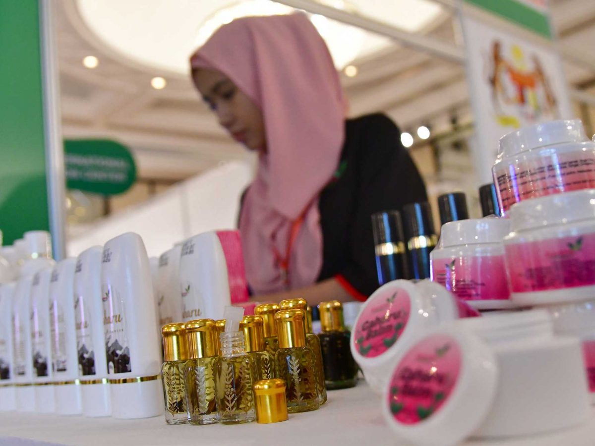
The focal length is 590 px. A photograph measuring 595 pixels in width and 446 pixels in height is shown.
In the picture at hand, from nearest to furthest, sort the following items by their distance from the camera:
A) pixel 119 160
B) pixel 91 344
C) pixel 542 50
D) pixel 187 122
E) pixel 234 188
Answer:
1. pixel 91 344
2. pixel 119 160
3. pixel 542 50
4. pixel 234 188
5. pixel 187 122

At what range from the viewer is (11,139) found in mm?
980

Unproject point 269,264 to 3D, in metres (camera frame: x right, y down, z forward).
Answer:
(-0.05, 0.08, 1.16)

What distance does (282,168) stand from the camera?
1.15 metres

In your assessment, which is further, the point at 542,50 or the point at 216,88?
the point at 542,50

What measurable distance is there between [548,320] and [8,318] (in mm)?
679

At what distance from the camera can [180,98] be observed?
3.51 meters

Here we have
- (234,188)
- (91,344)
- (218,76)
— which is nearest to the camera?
(91,344)

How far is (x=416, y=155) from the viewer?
4.33 meters

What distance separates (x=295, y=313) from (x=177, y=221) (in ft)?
7.05

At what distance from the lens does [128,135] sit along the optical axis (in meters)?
3.94

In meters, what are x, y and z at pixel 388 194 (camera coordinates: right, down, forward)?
(0.16, -0.05, 1.04)

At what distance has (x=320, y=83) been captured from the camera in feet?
3.96

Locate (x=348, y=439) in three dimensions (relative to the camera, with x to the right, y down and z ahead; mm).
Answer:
(30, 127, 344)

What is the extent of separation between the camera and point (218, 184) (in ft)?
8.57

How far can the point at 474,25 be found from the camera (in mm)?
1730

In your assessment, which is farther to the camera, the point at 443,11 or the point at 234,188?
the point at 234,188

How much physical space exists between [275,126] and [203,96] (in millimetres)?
205

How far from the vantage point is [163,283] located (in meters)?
0.65

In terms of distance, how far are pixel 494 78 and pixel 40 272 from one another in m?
1.46

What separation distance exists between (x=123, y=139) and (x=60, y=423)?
3.43 m

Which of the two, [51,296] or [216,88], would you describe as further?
[216,88]

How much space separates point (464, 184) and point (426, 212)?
3.43 metres
